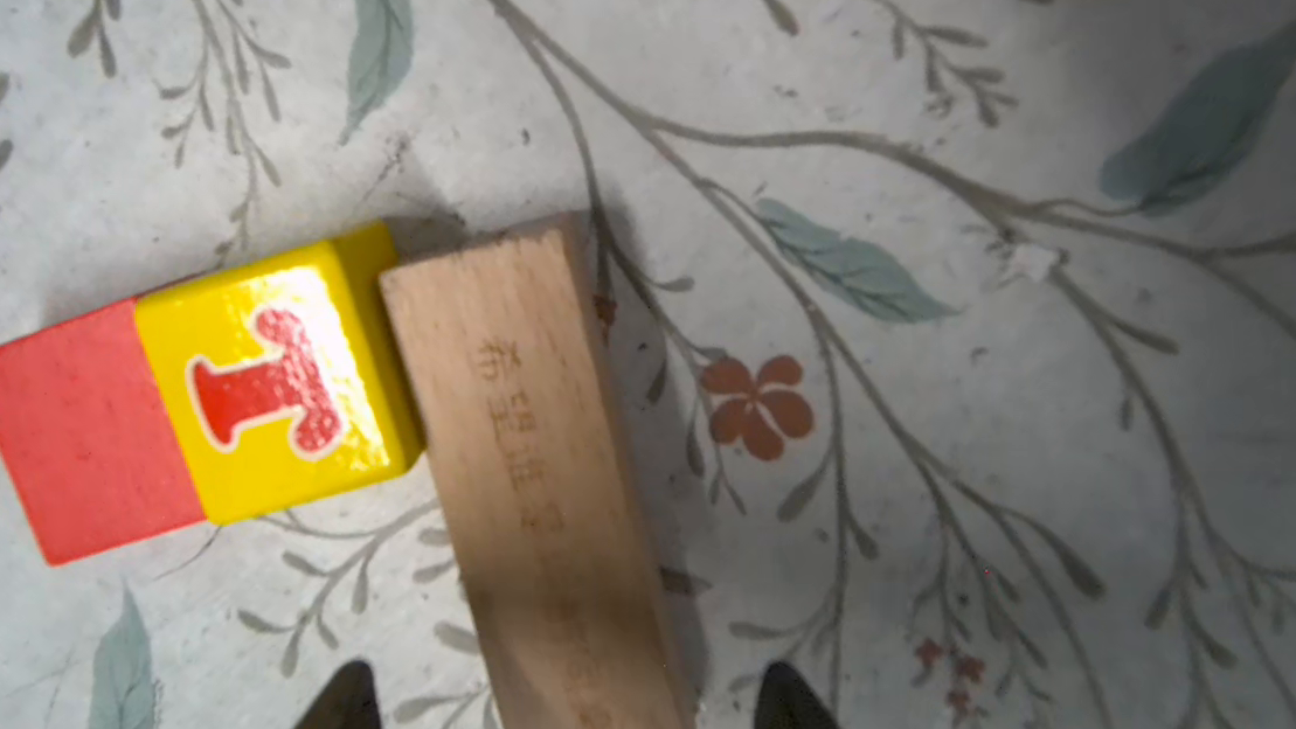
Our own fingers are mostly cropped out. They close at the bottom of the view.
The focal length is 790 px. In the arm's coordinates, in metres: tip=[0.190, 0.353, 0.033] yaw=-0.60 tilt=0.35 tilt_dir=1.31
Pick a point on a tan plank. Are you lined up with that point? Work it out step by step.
Tan plank: pixel (541, 509)
Going straight down, the gripper lands at: (568, 648)
Gap right in the image: about -0.004 m
Gap up in the image: about 0.018 m
Image right, in the arm's axes = (cos(yaw), sin(yaw)) = (cos(-0.60), sin(-0.60)) = (0.825, -0.565)
Image up, in the arm's axes = (-sin(yaw), cos(yaw)) = (0.565, 0.825)
Move = gap right * image right + gap up * image up = -0.004 * (0.825, -0.565) + 0.018 * (0.565, 0.825) = (0.007, 0.017) m
New position = tip + move = (0.190, 0.353) + (0.007, 0.017) = (0.197, 0.370) m
Distance to move = sqrt(0.007^2 + 0.017^2) = 0.018 m
Lined up (within 0.02 m)? 0.018 < 0.02, so yes
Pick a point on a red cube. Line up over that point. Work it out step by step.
Red cube: pixel (80, 424)
Going straight down, the gripper lands at: (568, 648)
Gap right in the image: about -0.066 m
Gap up in the image: about 0.027 m
Image right, in the arm's axes = (cos(yaw), sin(yaw)) = (cos(-0.60), sin(-0.60)) = (0.825, -0.565)
Image up, in the arm's axes = (-sin(yaw), cos(yaw)) = (0.565, 0.825)
Move = gap right * image right + gap up * image up = -0.066 * (0.825, -0.565) + 0.027 * (0.565, 0.825) = (-0.039, 0.060) m
New position = tip + move = (0.190, 0.353) + (-0.039, 0.060) = (0.151, 0.413) m
Distance to move = sqrt((-0.039)^2 + 0.060^2) = 0.072 m
Lined up to begin with (within 0.02 m)? 0.072 >= 0.02, so no
